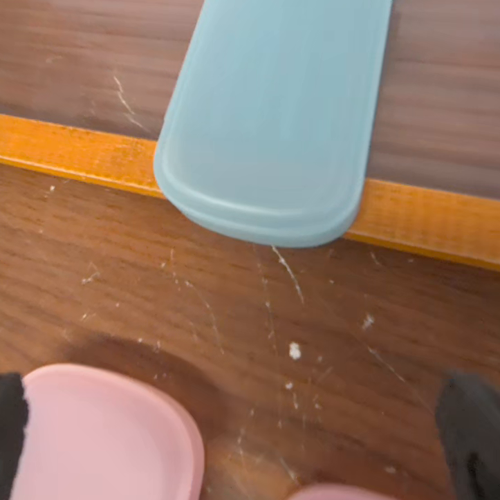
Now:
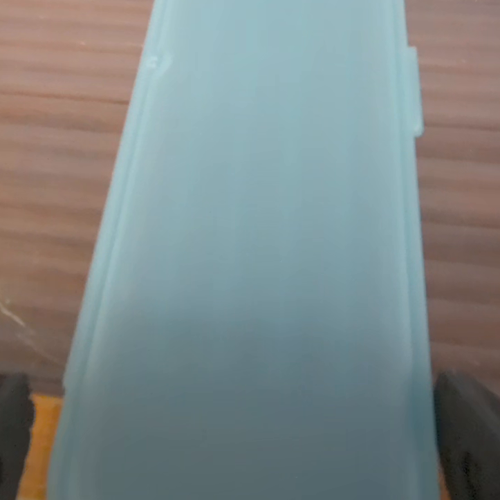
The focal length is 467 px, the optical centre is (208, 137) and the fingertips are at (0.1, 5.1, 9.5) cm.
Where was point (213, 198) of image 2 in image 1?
[256, 29]
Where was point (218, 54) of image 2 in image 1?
out of view
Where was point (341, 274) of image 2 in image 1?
[331, 69]
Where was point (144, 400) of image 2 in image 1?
[204, 126]
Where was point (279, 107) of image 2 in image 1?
out of view
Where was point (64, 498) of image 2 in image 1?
[159, 164]
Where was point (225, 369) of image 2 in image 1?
[252, 114]
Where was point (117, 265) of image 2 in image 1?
[195, 64]
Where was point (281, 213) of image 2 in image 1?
[298, 37]
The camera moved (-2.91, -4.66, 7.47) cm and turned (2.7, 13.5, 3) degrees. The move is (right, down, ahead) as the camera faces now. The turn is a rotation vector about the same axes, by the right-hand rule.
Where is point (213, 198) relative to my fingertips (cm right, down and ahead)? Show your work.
Same point in image 1: (256, 29)
Lens distortion: small, but non-square pixels can throw off triangulation
Estimated depth ≈ 11.4 cm
Right of the camera = (x - centre x) × depth / focal length = (213 - 208) × 11.4 / 467 = 0.1 cm
Down from the camera = (y - centre y) × depth / focal length = (198 - 137) × 11.4 / 467 = 1.5 cm
Offset = (right, down, depth) - fingertips = (0.1, 1.5, 11.4) - (0.1, 5.1, 9.5) = (0.0, -3.6, 1.9) cm
Between the fingers? no
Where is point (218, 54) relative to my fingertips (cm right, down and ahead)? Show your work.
Same point in image 1: out of view, so can't triangulate
Estimated depth ≈ 13.6 cm
Right of the camera = (x - centre x) × depth / focal length = (218 - 208) × 13.6 / 467 = 0.3 cm
Down from the camera = (y - centre y) × depth / focal length = (54 - 137) × 13.6 / 467 = -2.4 cm
Offset = (right, down, depth) - fingertips = (0.3, -2.4, 13.6) - (0.1, 5.1, 9.5) = (0.2, -7.5, 4.1) cm
Between the fingers? no
